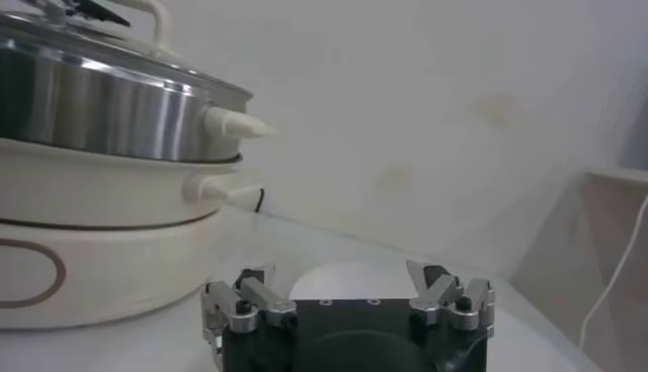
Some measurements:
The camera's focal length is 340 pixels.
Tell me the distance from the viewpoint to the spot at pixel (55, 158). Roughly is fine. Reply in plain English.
About 0.22 m.

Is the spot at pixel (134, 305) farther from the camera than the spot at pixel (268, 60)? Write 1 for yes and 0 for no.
0

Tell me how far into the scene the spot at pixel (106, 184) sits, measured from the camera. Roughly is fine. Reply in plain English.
0.24 m or so.

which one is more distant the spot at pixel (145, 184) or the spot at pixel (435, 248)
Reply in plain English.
The more distant is the spot at pixel (435, 248).

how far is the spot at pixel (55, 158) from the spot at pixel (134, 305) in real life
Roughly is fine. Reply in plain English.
About 0.14 m apart.

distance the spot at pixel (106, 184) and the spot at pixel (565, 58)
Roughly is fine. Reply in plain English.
About 0.73 m.

